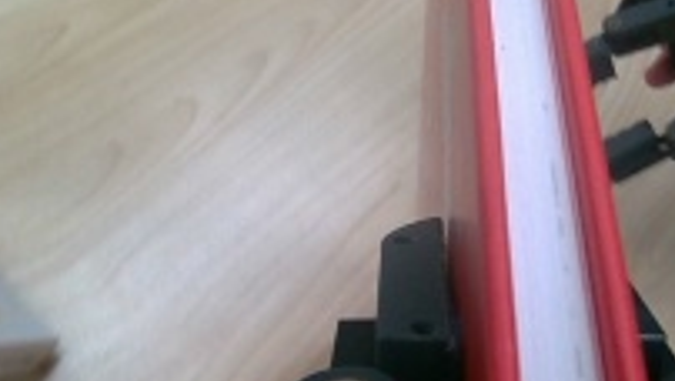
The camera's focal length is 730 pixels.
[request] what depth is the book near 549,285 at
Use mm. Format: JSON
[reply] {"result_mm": 74}
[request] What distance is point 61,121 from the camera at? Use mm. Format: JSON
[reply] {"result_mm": 330}
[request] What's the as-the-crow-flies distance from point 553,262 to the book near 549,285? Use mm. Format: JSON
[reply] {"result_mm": 3}
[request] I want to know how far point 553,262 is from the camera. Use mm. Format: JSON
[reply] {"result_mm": 75}
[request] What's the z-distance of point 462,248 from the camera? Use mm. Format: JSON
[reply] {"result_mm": 90}
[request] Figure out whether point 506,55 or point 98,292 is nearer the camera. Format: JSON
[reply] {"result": "point 506,55"}
